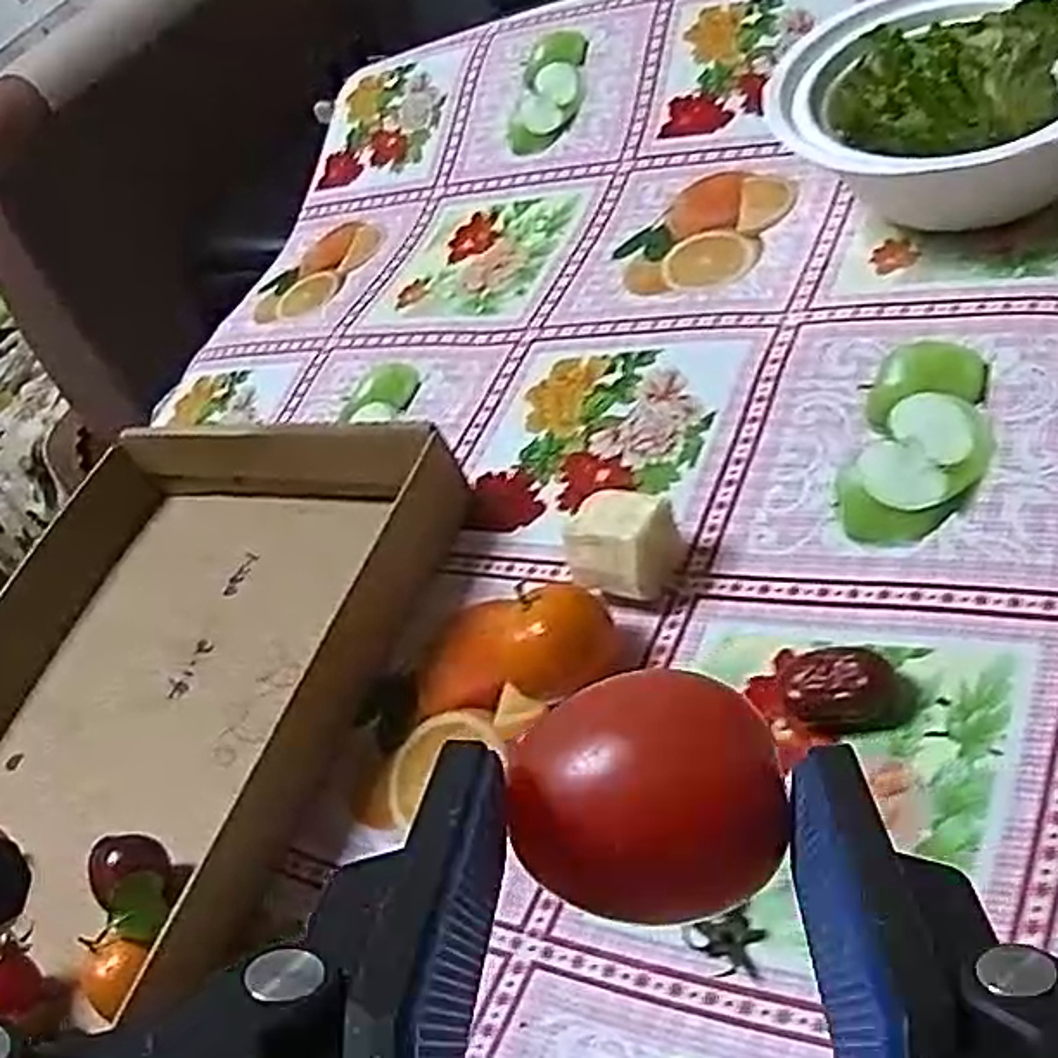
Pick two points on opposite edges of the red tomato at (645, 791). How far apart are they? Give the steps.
True size ≈ 3.1 cm
Opposite edges: (639, 670), (652, 925)
Size in pixels = √((652 − 639)² + (925 − 670)²) = 255 px
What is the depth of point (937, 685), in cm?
27.1
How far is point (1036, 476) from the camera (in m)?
0.303
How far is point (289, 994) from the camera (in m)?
0.075
